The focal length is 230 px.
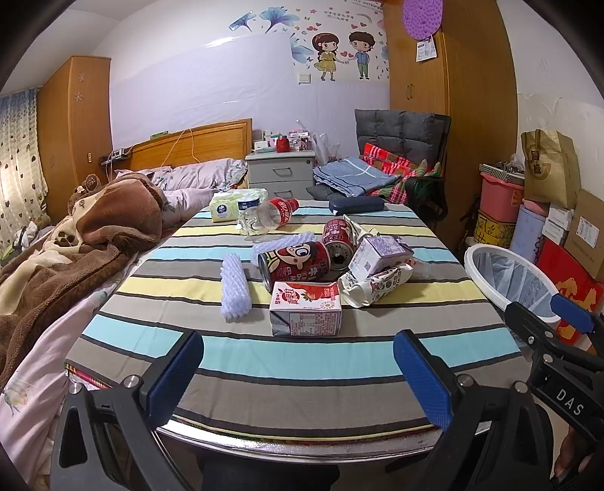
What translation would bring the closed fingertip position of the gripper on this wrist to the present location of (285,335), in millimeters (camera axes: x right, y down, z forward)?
(-15, 39, 101)

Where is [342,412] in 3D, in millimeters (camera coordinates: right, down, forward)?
(35, 120, 158)

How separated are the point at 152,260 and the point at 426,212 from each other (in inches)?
40.17

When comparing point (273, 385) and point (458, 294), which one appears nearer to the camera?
point (273, 385)

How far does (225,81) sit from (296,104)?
597 mm

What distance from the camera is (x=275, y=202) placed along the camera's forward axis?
0.45 m

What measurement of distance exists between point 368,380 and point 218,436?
13.8cm

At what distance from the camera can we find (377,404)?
0.16m

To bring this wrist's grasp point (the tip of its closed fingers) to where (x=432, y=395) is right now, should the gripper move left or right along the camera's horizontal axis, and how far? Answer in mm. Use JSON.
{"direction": "right", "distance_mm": 50}

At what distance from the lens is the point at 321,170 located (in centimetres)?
101.9

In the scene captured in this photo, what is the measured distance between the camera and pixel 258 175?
125.2cm

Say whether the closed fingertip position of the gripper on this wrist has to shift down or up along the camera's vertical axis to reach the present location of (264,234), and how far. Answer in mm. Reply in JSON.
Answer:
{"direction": "up", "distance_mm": 93}

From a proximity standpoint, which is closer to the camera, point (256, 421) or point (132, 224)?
point (256, 421)

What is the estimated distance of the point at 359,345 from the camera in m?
0.22

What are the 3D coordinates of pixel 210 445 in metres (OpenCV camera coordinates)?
(-0.071, 0.143, 0.132)

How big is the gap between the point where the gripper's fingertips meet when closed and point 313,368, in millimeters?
92

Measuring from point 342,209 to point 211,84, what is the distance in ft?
5.47

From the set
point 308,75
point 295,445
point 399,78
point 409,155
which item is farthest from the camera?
point 308,75

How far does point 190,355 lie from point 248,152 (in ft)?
5.40

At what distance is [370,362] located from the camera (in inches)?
7.88

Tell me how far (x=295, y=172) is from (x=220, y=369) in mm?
1223

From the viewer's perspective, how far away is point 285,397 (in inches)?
6.79

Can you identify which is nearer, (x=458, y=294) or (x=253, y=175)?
(x=458, y=294)

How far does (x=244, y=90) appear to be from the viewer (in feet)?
4.38

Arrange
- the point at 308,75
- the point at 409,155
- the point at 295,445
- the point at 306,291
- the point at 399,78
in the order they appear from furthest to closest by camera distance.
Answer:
the point at 308,75, the point at 399,78, the point at 409,155, the point at 306,291, the point at 295,445

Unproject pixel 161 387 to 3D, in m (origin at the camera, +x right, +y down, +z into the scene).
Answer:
(-0.050, 0.045, 0.064)

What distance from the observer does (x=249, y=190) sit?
0.52 m
